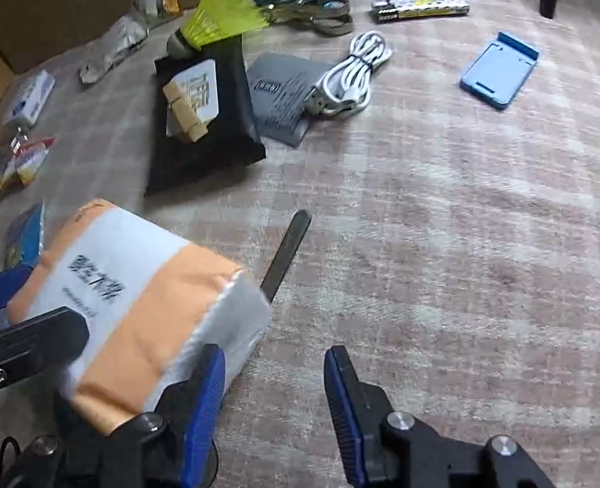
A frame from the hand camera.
- Along the viewing direction, how far away is pixel (x=78, y=47)?
1. 35 cm
2. 73 cm
- 1
- How far off is pixel (x=455, y=310) from whoever took this picture?
1. 15 cm
2. 24 cm
- 1
- Looking at this photo, what's the depth of pixel (x=401, y=270)?
1. 35 cm
2. 16 cm
- 2
- How far off is pixel (x=512, y=271) from whoever took this picture?
1. 15 cm
2. 32 cm
- 1
- Pixel (x=401, y=270) to pixel (x=78, y=47), how far?
1. 70 cm
2. 46 cm
- 2
